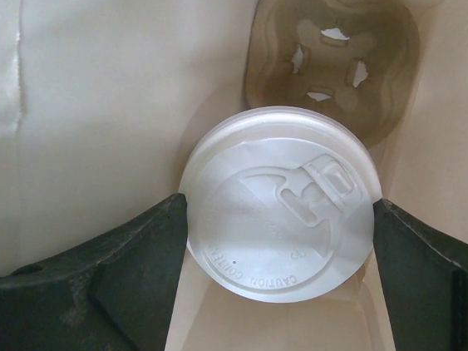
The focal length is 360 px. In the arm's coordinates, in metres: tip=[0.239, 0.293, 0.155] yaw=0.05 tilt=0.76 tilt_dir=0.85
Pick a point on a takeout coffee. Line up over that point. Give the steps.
Takeout coffee: at (280, 202)
Spot straight below the gripper: (280, 204)
Gap right in the image: about -0.004 m
Gap up in the image: about 0.004 m
Image right, in the arm's axes = (cos(yaw), sin(yaw)) = (cos(0.05), sin(0.05)) = (0.999, 0.050)
Image up, in the arm's axes = (-sin(yaw), cos(yaw)) = (-0.050, 0.999)
Move = gap right * image right + gap up * image up = -0.004 * (0.999, 0.050) + 0.004 * (-0.050, 0.999) = (-0.004, 0.004) m
Goal = tip + move = (0.239, 0.293) + (-0.004, 0.004) = (0.235, 0.297) m
Distance to move = sqrt((-0.004)^2 + 0.004^2) = 0.006 m
Lined up before moving (within 0.02 m)? 0.006 < 0.02, so yes
